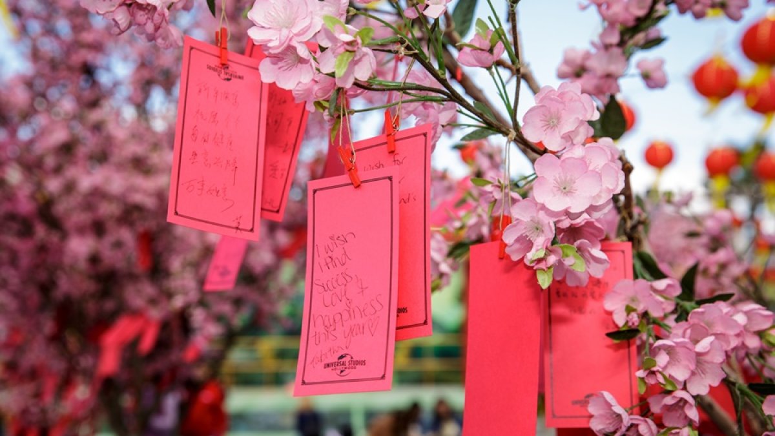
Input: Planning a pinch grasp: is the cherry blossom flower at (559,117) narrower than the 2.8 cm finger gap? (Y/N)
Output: N
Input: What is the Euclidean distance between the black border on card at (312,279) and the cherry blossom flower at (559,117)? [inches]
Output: They're about 7.5 in apart.
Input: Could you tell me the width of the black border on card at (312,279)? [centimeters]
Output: Somewhere near 5.3 cm.
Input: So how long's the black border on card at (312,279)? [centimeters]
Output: Maybe 13.0 cm.
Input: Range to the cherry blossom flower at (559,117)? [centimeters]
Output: Maybe 63.4 cm.
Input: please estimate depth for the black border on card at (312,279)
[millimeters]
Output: I'd estimate 656 mm.
